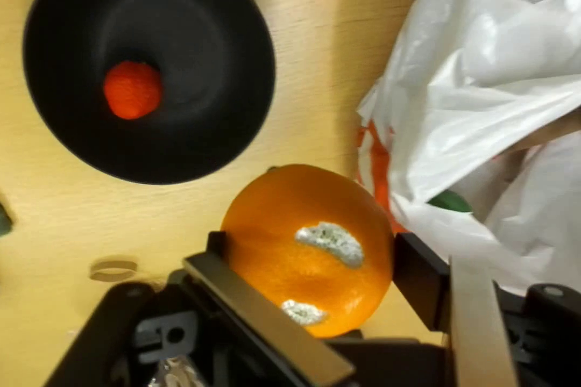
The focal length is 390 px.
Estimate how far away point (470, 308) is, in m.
0.098
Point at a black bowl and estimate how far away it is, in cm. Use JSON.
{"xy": [205, 121], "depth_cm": 35.2}
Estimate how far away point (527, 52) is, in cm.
22.4
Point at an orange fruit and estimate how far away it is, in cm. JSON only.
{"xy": [305, 250], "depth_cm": 13.9}
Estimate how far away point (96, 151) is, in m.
0.322
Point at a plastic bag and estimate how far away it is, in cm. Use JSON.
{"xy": [453, 137], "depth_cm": 23.1}
